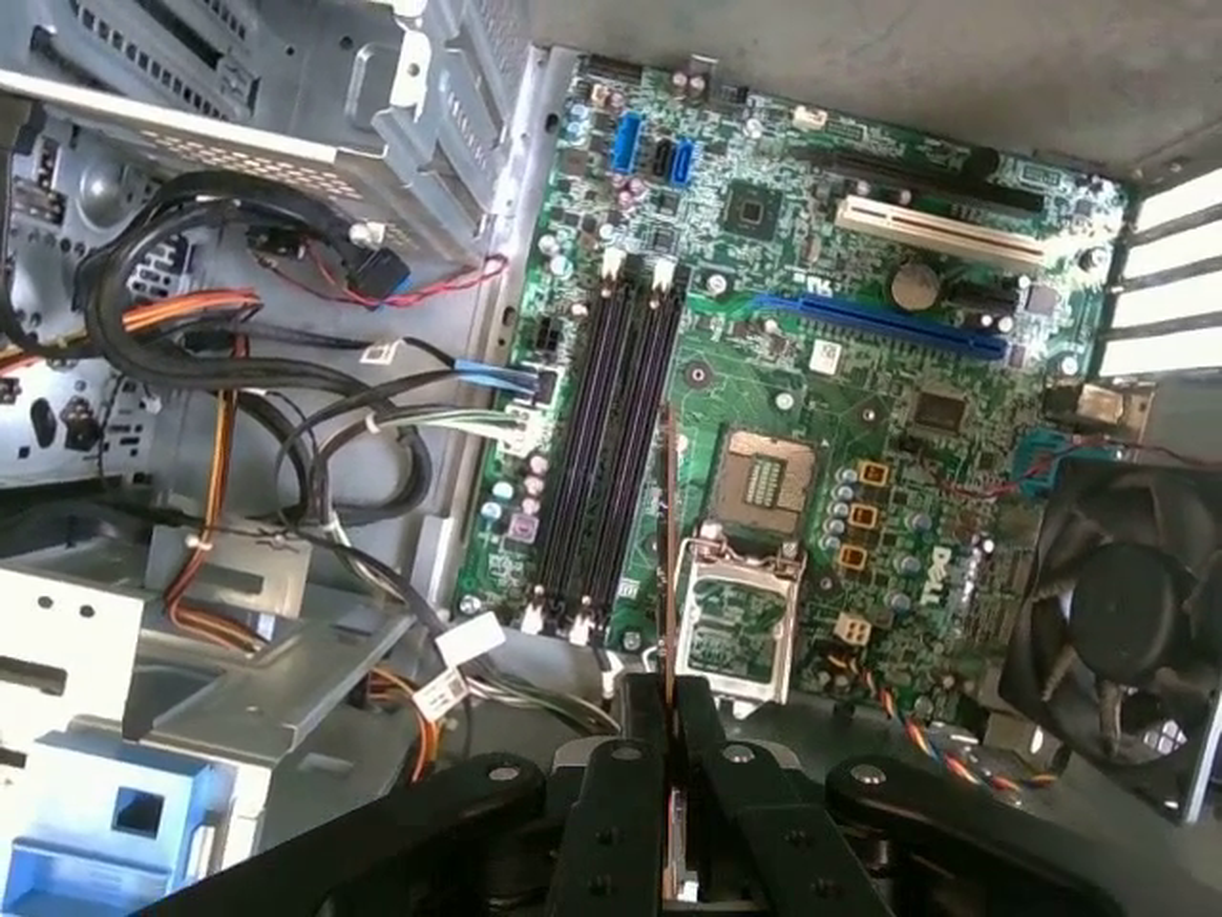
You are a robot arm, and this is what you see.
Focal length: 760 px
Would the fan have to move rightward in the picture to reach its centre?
no
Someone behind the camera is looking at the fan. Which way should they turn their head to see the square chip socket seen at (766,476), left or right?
left
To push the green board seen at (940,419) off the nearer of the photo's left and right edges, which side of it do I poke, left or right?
left
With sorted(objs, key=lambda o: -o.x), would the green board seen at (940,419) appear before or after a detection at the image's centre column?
before
